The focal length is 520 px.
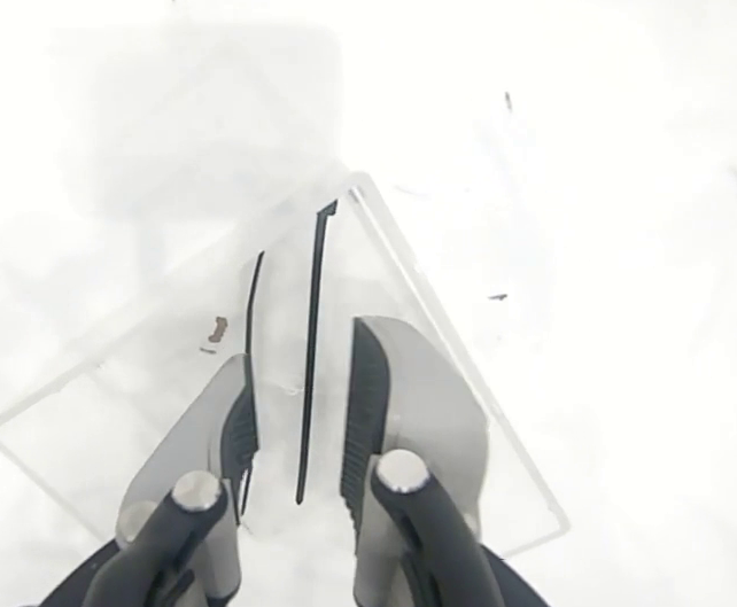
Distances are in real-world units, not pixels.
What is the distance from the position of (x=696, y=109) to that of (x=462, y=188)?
0.053 meters

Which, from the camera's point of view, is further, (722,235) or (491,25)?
(722,235)

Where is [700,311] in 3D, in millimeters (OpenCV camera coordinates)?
(86, 4, 151)

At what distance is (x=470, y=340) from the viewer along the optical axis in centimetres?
14.5

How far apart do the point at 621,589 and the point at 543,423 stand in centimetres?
7.8

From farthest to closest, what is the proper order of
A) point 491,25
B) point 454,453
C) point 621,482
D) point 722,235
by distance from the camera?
1. point 621,482
2. point 722,235
3. point 491,25
4. point 454,453

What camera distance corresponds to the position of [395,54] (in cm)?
12.1

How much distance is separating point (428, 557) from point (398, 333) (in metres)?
0.049

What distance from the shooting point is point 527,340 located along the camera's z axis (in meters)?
0.147

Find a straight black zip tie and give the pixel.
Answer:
(311, 340)

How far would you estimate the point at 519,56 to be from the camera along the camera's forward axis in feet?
0.409

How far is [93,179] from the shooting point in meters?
0.119

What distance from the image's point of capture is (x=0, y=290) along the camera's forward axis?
124 mm

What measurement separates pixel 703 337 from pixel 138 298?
0.502 feet

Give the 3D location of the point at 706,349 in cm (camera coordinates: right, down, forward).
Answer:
(9.0, 1.4, 15.5)

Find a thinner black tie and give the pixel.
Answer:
(251,294)

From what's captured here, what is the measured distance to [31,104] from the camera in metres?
0.113

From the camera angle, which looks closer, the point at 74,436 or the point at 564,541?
the point at 74,436

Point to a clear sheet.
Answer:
(114, 406)

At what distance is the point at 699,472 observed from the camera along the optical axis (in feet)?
0.554
